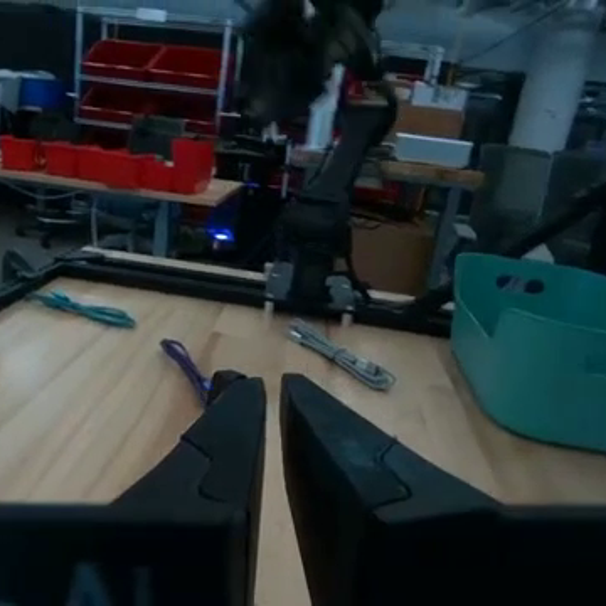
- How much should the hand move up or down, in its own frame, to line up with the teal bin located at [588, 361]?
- 14.1 centimetres down
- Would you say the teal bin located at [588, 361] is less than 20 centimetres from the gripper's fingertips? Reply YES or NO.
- NO
